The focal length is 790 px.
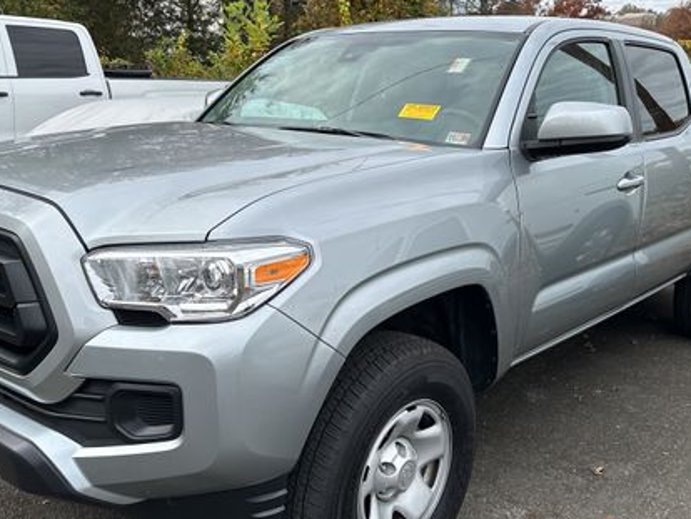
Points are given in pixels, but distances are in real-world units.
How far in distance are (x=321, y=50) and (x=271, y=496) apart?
2286mm

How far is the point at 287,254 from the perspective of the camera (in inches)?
78.6

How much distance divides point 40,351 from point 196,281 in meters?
0.44

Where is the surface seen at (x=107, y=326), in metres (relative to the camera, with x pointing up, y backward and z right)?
(-0.16, -1.92, -0.58)

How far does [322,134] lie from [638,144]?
156cm

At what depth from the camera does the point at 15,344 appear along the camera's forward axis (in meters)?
2.01

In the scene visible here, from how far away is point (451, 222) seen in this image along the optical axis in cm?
247

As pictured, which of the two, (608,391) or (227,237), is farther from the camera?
(608,391)

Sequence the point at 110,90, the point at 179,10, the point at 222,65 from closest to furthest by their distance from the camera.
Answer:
the point at 110,90
the point at 222,65
the point at 179,10

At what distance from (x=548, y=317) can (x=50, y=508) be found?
199cm

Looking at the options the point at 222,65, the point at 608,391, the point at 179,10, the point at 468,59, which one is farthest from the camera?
the point at 179,10

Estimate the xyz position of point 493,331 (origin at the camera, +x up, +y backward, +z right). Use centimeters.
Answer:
(-25, -275, 51)

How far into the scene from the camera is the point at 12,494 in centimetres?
296

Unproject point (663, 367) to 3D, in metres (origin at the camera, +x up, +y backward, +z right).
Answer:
(-0.62, -4.52, 1.81)

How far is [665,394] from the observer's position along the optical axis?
414 cm

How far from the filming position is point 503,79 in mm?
2989

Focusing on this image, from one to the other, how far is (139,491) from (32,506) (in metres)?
1.18

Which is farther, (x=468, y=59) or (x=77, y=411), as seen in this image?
(x=468, y=59)

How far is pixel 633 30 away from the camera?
4074mm

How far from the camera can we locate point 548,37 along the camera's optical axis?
3221 mm

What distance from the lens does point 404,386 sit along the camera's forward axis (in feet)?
7.46

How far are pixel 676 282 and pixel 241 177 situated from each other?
3401 mm

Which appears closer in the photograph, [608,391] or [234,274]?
[234,274]
